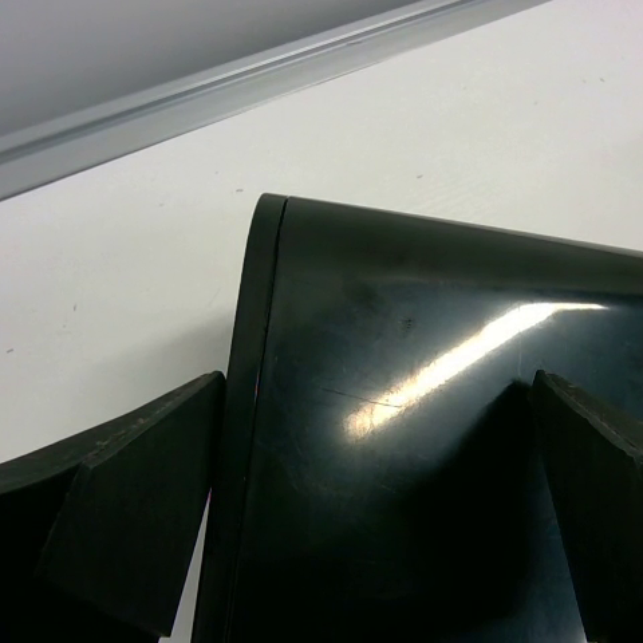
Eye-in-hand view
**How big is the gap between the gripper tips and the metal rail at <237, 94>? Roughly is fine.**
272 mm, roughly.

